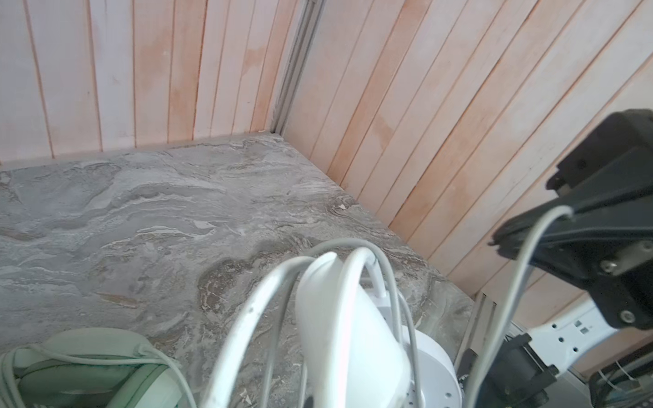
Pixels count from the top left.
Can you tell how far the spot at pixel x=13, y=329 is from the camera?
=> 32.5 centimetres, roughly.
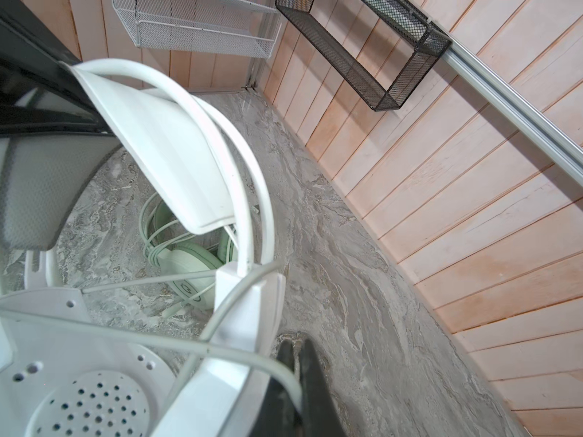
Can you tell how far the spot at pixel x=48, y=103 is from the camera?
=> 12.6 centimetres, roughly.
